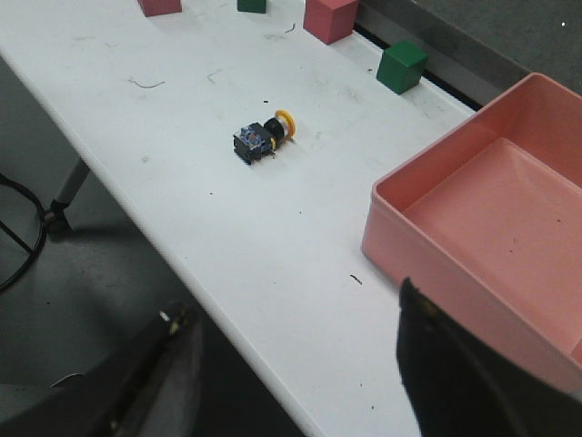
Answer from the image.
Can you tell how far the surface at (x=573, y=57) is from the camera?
59.8 centimetres
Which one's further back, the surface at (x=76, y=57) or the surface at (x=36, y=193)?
the surface at (x=36, y=193)
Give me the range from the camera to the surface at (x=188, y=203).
51.6 centimetres
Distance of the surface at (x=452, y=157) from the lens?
53.3 centimetres
